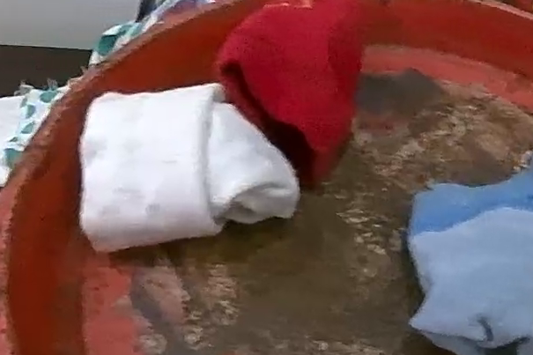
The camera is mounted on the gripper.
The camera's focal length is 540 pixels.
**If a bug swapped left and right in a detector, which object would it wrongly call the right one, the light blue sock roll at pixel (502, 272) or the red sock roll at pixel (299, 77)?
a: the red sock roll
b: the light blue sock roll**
a

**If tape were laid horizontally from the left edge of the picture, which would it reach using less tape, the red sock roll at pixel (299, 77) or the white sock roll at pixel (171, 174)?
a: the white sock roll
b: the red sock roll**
a

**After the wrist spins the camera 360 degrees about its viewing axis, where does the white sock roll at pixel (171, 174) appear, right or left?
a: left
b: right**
a

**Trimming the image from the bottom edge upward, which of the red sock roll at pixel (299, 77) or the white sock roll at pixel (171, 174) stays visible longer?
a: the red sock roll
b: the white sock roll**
a

